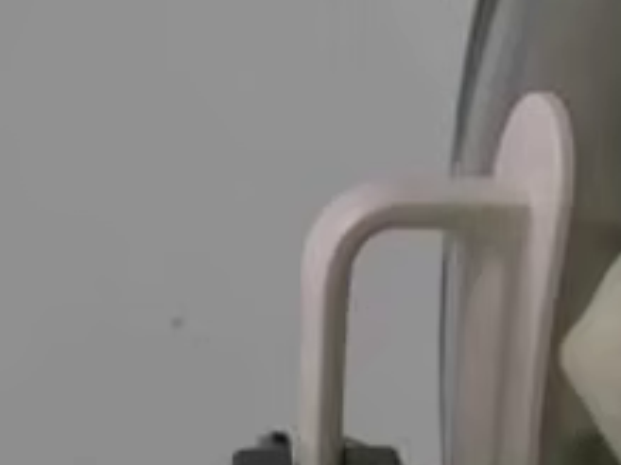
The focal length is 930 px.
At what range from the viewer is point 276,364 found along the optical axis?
1.744 ft

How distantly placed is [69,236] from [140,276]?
44 millimetres

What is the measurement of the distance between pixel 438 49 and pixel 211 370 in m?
0.217

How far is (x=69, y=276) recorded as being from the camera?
1.664ft

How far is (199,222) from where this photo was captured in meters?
0.511

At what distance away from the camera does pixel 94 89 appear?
1.605 ft

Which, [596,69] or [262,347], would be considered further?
[262,347]

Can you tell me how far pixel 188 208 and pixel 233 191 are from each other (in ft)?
0.087

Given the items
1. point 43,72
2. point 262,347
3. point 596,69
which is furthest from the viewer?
point 262,347

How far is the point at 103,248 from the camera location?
50.7cm

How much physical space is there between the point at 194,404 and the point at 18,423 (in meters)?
0.100

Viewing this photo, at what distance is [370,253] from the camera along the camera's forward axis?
52.6 centimetres

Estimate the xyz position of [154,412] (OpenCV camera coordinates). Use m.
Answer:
(-0.090, 0.103, 0.529)

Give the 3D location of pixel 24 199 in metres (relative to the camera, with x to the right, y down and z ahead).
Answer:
(-0.155, -0.017, 0.494)

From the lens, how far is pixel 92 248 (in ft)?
1.660

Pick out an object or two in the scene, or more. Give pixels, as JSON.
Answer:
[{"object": "glass lid", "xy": [489, 250]}]

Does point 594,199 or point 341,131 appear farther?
point 341,131

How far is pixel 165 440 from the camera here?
1.751 ft
